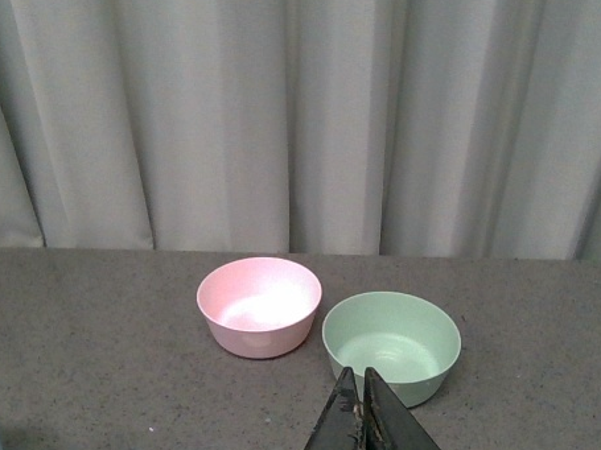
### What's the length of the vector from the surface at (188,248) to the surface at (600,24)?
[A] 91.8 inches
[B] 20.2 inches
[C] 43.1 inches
B

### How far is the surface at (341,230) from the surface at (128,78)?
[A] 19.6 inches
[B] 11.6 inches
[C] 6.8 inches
B

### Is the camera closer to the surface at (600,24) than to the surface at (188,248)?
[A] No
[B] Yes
B

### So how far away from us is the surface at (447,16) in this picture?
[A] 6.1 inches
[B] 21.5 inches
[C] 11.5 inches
B

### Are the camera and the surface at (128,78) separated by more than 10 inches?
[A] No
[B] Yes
B

